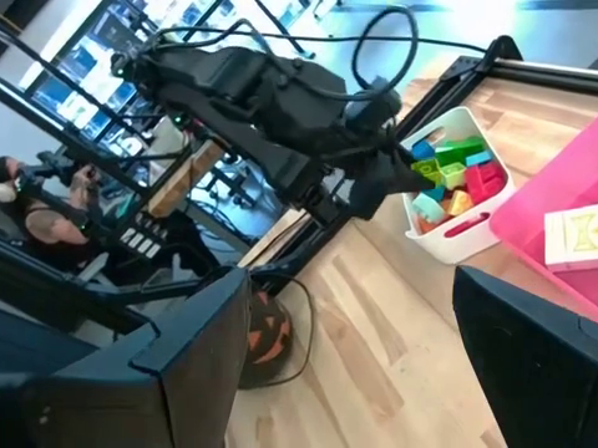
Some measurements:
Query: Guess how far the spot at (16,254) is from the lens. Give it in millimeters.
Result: 598 mm.
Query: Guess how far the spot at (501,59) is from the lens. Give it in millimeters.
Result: 664 mm.
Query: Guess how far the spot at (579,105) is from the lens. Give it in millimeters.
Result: 520 mm.
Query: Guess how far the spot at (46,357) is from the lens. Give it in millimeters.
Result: 3120 mm.
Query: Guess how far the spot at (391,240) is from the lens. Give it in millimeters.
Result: 624 mm.
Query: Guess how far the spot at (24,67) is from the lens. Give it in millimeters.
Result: 4547 mm.
